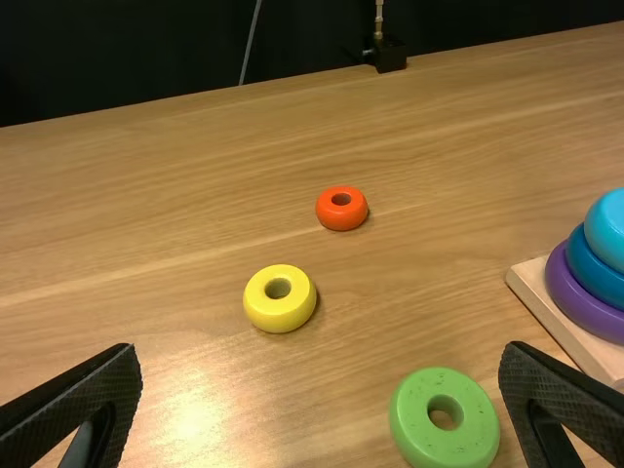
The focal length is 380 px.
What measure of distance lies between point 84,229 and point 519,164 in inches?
16.33

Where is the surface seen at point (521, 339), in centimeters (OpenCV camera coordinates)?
(12.6, 6.6, 23.1)

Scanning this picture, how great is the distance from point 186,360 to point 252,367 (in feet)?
0.140

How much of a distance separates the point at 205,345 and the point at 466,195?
0.819 ft

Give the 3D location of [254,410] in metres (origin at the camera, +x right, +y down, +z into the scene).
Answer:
(-0.034, 0.100, 0.212)

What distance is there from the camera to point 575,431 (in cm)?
6.0

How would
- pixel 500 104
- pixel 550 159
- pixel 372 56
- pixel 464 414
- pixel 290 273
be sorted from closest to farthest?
pixel 464 414 → pixel 290 273 → pixel 550 159 → pixel 500 104 → pixel 372 56

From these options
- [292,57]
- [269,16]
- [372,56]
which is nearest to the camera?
[372,56]

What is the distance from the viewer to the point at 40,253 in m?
0.326

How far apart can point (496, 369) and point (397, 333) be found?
0.195ft

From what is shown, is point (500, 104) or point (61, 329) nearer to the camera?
point (61, 329)

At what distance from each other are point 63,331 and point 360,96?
428 mm

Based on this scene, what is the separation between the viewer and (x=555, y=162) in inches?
14.45

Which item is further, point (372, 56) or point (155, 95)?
point (155, 95)

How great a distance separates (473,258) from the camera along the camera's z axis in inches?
11.14

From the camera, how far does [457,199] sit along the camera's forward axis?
335 mm

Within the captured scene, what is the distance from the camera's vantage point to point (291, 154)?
414 millimetres

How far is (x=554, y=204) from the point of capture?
0.321m

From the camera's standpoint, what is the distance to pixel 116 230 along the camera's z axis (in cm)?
34.0

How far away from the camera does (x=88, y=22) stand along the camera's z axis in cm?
56.7

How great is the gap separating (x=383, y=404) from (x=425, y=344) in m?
0.047

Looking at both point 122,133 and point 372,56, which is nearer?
point 122,133

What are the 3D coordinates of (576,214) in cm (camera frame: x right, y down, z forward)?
(21.5, -1.5, 31.1)
